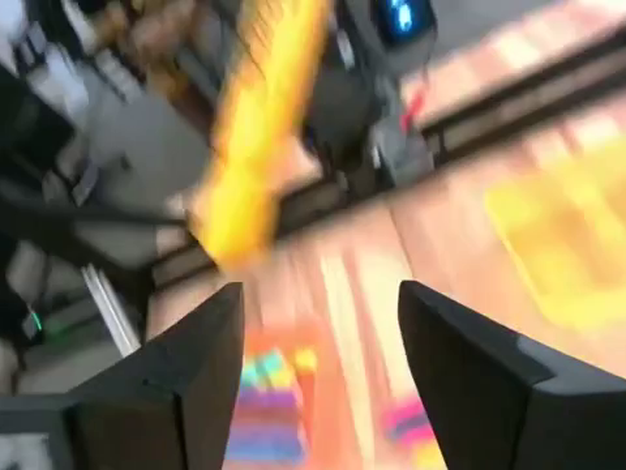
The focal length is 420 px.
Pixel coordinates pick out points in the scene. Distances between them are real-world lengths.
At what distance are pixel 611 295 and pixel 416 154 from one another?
0.785 ft

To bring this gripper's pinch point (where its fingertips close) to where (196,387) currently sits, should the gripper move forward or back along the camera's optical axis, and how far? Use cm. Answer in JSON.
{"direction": "back", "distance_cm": 4.7}

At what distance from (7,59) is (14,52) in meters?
2.232

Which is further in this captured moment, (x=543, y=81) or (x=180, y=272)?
(x=180, y=272)

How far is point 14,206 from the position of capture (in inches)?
17.37

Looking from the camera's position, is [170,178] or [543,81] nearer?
[543,81]

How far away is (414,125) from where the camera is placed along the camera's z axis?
0.540 meters

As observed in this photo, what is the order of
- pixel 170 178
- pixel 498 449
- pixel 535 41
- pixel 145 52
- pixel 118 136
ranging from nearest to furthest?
pixel 498 449 < pixel 535 41 < pixel 145 52 < pixel 170 178 < pixel 118 136

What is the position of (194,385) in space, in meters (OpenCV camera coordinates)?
(-0.018, 0.022, 0.062)

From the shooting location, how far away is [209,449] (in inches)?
2.84

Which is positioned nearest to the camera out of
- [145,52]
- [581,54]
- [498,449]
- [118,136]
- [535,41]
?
[498,449]

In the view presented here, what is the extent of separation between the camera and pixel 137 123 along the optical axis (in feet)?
9.604

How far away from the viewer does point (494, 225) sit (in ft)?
1.469

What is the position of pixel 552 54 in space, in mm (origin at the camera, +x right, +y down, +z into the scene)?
(291, -220, 528)

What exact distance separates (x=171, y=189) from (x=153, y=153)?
1.529 feet

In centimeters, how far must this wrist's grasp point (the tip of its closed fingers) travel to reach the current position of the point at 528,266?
36.1

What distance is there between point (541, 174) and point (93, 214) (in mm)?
494

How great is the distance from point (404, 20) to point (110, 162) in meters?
1.986

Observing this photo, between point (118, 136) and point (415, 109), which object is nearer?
point (415, 109)

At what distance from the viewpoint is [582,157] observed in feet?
1.454

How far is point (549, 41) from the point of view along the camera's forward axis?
543mm

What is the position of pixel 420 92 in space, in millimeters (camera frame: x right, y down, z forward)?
(149, -200, 599)

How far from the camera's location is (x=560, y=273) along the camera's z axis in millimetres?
394

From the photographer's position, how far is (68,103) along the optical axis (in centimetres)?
350.3

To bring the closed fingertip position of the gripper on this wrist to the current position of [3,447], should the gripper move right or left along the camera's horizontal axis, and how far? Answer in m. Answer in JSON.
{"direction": "left", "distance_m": 0.031}

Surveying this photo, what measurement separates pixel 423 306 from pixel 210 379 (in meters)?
0.050

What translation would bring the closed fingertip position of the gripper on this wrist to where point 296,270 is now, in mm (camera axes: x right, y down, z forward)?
(-25, 27, 422)
